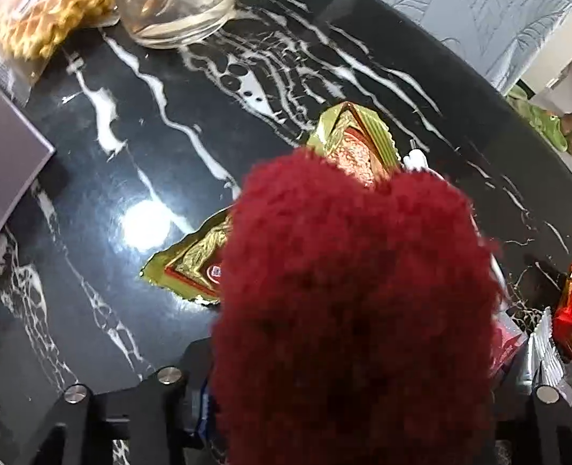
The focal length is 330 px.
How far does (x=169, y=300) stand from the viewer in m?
0.129

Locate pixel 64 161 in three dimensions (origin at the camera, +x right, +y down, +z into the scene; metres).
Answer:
(-0.119, -0.037, 0.144)

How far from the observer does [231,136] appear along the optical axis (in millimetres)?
152

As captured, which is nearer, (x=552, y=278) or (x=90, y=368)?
(x=90, y=368)

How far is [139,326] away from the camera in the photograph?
125 millimetres

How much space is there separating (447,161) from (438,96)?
4.7 centimetres

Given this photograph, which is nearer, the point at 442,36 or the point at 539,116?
the point at 442,36

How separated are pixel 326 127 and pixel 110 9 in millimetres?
183

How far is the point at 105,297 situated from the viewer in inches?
5.00

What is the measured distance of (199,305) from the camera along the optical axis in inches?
5.11

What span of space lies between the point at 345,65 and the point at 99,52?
160 mm

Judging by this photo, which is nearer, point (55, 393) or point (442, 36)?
point (55, 393)

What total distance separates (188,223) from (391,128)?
0.112 meters

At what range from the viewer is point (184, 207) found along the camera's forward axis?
0.141 meters

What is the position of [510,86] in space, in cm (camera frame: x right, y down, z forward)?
(29.6, -19.5, 33.0)

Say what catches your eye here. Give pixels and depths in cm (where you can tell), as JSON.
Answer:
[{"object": "gold snack wrapper", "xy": [198, 254]}, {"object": "black marble table", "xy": [214, 90], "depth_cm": 16.0}, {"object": "red fuzzy ball", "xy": [353, 320]}]

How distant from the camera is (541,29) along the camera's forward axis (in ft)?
0.806

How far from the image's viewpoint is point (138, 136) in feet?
0.491
